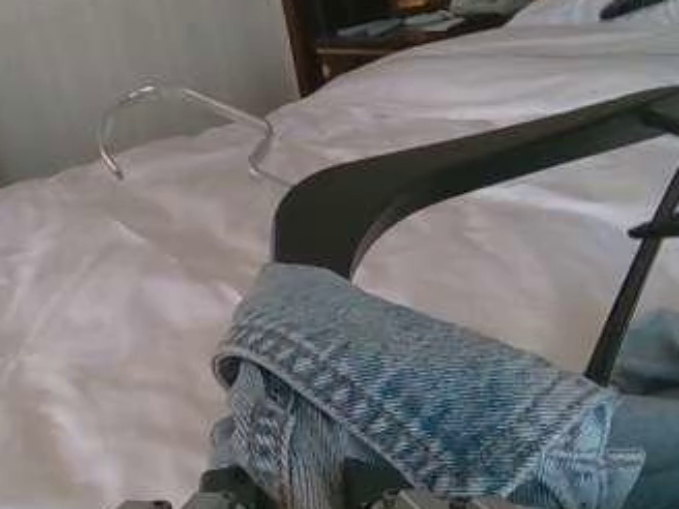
camera-to-spot at pixel (415,5) distance: 8.7 ft
the spot at pixel (514,238) camera distance: 2.8 ft
d(the spot at pixel (85,265), the spot at pixel (415,5)): 6.3 ft
